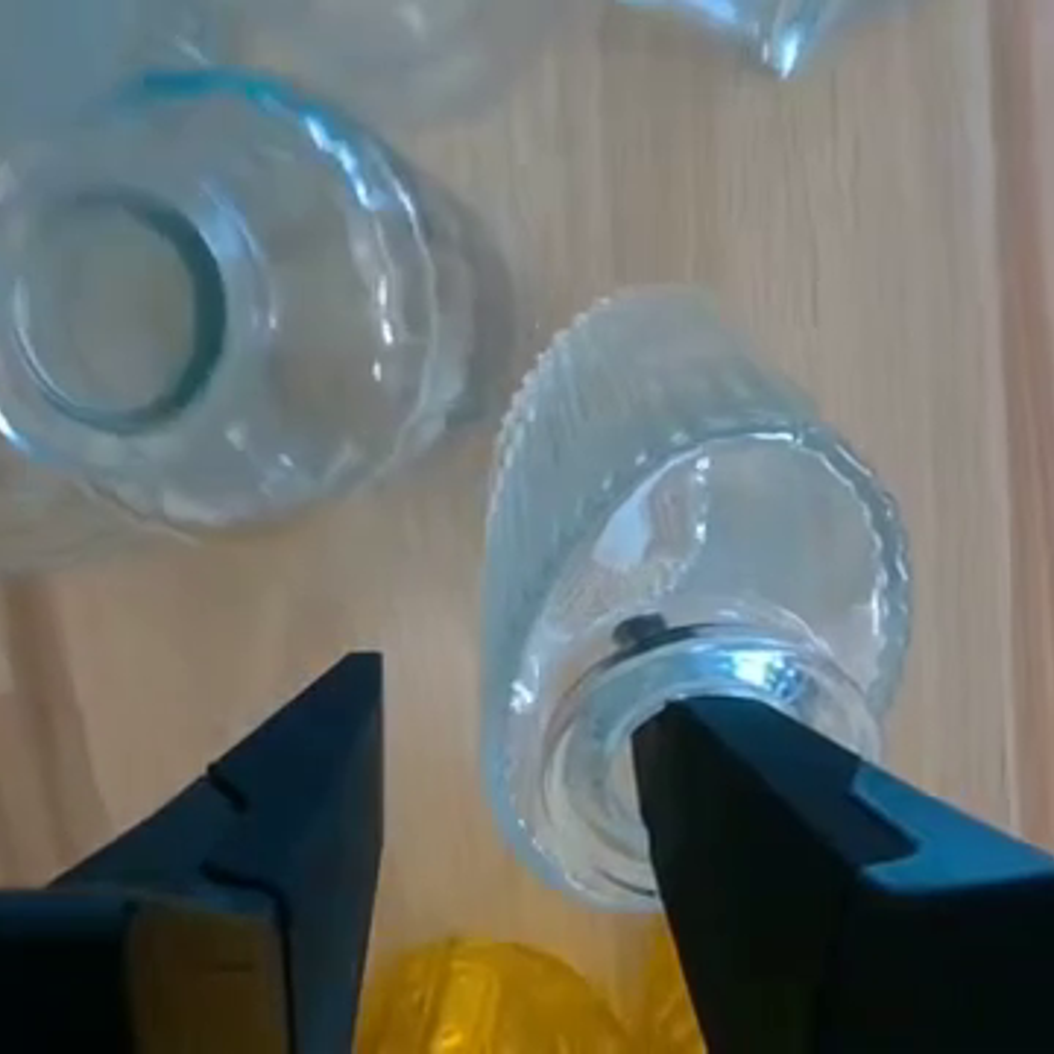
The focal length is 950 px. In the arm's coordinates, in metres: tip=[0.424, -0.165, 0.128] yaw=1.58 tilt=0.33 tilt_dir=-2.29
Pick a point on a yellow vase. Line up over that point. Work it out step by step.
Yellow vase: pixel (472, 996)
Spot straight below the gripper: (591, 532)
Offset right in the image ≈ -0.018 m
Offset up in the image ≈ -0.093 m
Image right, in the arm's axes = (cos(yaw), sin(yaw)) = (cos(1.58), sin(1.58)) = (-0.009, 1.000)
Image up, in the arm's axes = (-sin(yaw), cos(yaw)) = (-1.000, -0.009)
Move = offset right * image right + offset up * image up = -0.018 * (-0.009, 1.000) + (-0.093) * (-1.000, -0.009) = (0.093, -0.017) m
Target = tip + move = (0.424, -0.165) + (0.093, -0.017) = (0.517, -0.182) m
Length of the move = sqrt(0.093^2 + (-0.017)^2) = 0.095 m
Lined up to begin with (within 0.02 m)? 0.095 >= 0.02, so no
